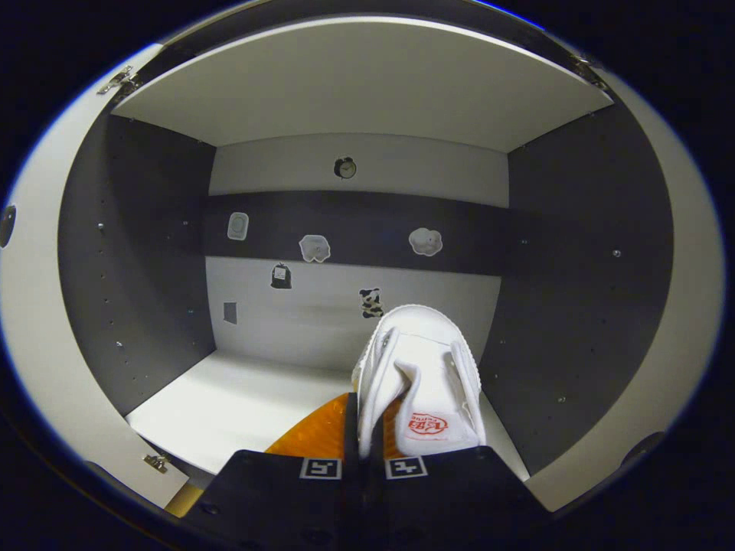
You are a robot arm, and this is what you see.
Prompt: Give me the depth of the surface at <350, 180>. Report lengths in mm.
Response: 329

Prompt: Which is at less depth: the surface at <504, 118> or the surface at <168, 200>?
Response: surface at <504, 118>

Prompt: I need to know if the surface at <302, 238> is closer than 700 mm to the camera. Answer yes or no.
Response: yes

Prompt: From where this photo was taken, how far away is the surface at <468, 175> in mm?
Response: 316

Prompt: What depth would a depth sensor at the camera report for the surface at <224, 247> in mm?
Response: 356

Prompt: Where along the depth axis is the surface at <240, 366>, counting from the camera in mm?
Response: 361

